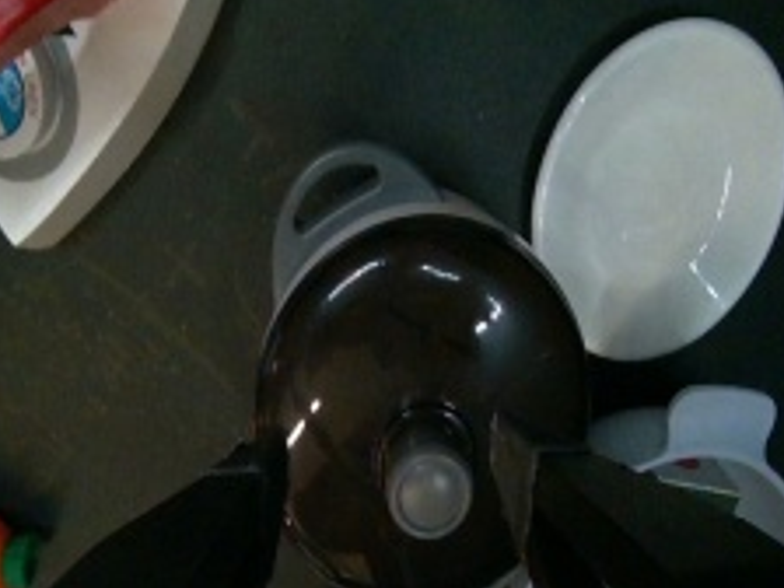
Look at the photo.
> For my lab report, what is the width of the white plate at [663, 183] in cm? Leave out the unit.
9.6
